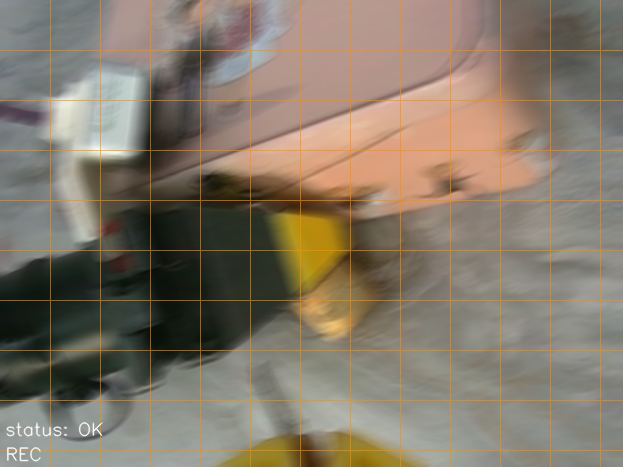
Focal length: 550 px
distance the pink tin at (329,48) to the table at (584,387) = 15.3 centimetres.
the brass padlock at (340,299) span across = 2.8 centimetres.
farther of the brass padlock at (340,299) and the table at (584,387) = The brass padlock.
